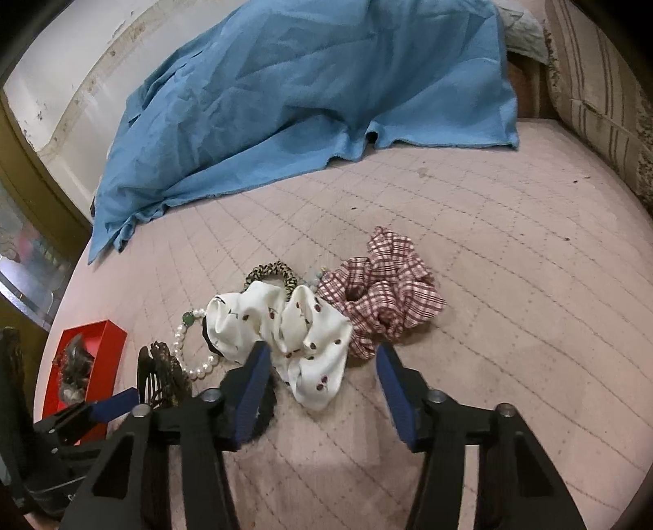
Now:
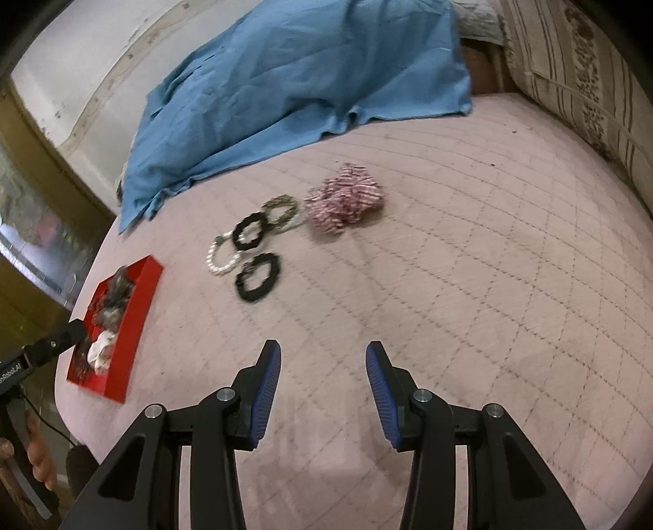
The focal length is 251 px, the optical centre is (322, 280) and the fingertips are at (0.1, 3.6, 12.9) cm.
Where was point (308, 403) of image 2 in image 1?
out of view
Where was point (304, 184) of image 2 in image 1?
[306, 242]
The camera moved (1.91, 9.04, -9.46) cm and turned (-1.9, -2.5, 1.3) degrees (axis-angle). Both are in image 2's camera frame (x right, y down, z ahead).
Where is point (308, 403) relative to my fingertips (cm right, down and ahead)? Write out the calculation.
In image 1: out of view, so can't triangulate
Depth by eye ≈ 16.9 cm
Right of the camera ≈ -1.0 cm
Down from the camera ≈ 9.0 cm
From the fingertips = (right, down, depth) - fingertips = (-1.0, 9.0, 16.9) - (0.1, 3.6, 12.9) = (-1.1, 5.4, 4.0) cm
Would the fingertips close on that exact spot? no
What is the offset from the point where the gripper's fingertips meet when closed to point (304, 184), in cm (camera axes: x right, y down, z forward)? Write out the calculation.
In image 1: (306, 242)
Lens distortion: too large to triangulate
Depth by eye ≈ 32.8 cm
Right of the camera ≈ -2.5 cm
Down from the camera ≈ -13.3 cm
From the fingertips = (right, down, depth) - fingertips = (-2.5, -13.3, 32.8) - (0.1, 3.6, 12.9) = (-2.6, -16.9, 19.9) cm
Would the fingertips close on that exact spot? no
